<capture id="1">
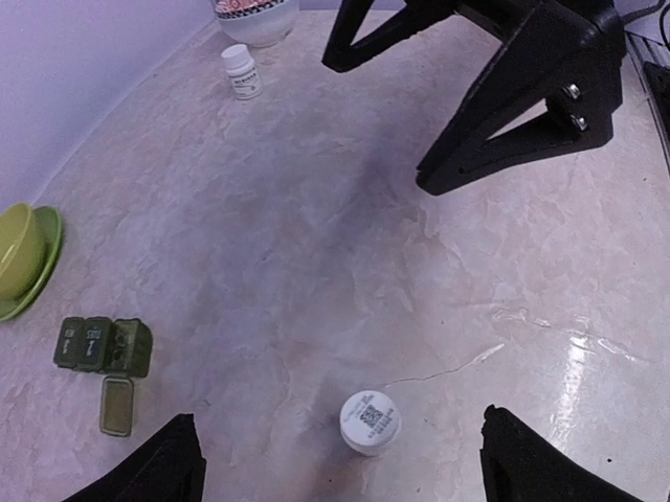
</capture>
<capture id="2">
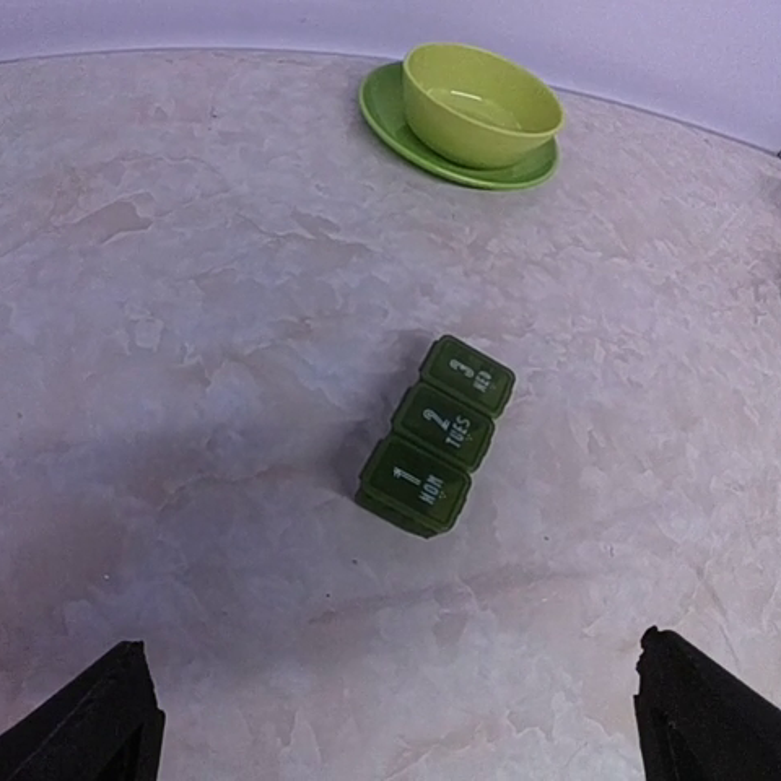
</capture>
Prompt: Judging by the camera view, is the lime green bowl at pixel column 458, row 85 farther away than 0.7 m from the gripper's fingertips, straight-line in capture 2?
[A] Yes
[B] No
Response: B

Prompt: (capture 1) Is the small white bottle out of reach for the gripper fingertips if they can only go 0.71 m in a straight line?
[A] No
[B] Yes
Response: A

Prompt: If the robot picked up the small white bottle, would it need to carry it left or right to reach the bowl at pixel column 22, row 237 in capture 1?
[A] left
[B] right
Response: A

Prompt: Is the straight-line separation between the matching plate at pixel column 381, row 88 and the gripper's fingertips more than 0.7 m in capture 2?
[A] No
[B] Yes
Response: A

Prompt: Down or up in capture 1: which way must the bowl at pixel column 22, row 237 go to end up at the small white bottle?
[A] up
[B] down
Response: A

